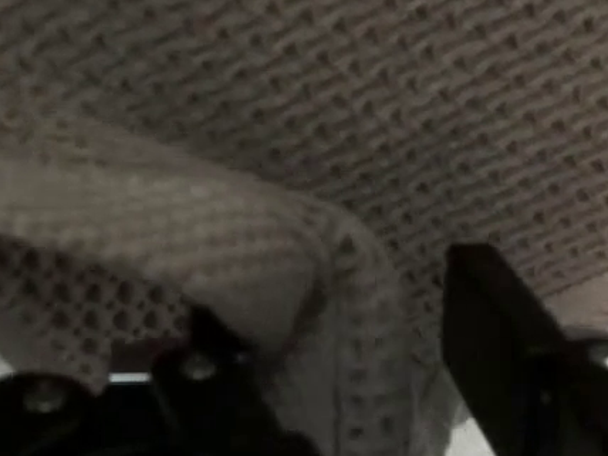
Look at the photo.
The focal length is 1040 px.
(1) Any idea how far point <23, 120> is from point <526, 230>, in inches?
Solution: 3.7 in
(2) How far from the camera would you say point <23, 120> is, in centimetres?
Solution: 14.5 cm
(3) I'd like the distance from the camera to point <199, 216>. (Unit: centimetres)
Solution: 14.3 cm
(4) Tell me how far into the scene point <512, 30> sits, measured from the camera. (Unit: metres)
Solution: 0.169 m
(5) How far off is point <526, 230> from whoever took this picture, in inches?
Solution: 7.6 in
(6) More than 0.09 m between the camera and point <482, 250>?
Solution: Yes
